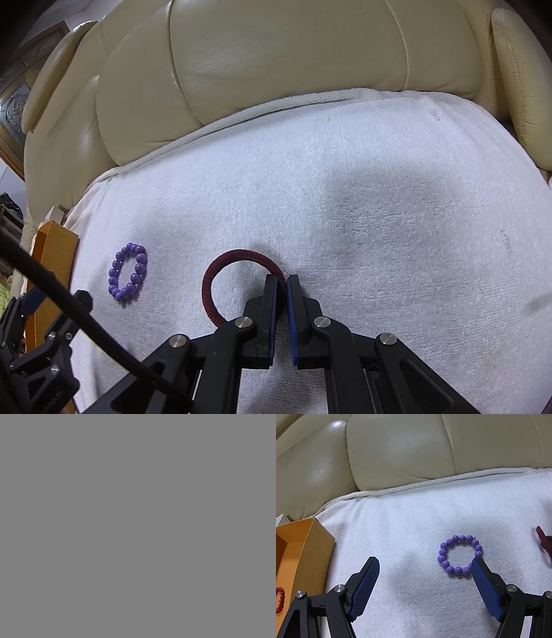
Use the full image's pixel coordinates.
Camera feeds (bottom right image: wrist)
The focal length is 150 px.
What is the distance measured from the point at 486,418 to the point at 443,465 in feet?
0.520

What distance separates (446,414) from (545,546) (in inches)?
11.93

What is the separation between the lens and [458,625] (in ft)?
0.388

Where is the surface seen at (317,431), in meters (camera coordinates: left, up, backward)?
(0.320, 0.299, -0.325)

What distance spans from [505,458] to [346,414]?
1.611 ft

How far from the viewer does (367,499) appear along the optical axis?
0.312 metres

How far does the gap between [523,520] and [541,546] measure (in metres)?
0.052

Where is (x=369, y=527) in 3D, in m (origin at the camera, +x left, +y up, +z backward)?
(0.076, -0.003, -0.246)

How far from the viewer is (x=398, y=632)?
0.127 metres

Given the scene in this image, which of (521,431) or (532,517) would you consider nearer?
(532,517)

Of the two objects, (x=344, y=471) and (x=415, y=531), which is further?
(x=344, y=471)

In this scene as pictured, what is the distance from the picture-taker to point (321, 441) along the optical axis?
0.311 m

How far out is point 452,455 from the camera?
265mm

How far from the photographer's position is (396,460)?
0.289m

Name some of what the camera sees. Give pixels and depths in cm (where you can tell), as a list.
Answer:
- cream leather sofa (424, 428): 25.4 cm
- red bead bracelet (278, 599)
- white towel (400, 524): 23.3 cm
- purple bead bracelet (459, 554)

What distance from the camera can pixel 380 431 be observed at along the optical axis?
0.912 ft

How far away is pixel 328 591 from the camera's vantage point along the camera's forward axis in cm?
18.0

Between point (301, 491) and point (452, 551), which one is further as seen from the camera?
point (301, 491)
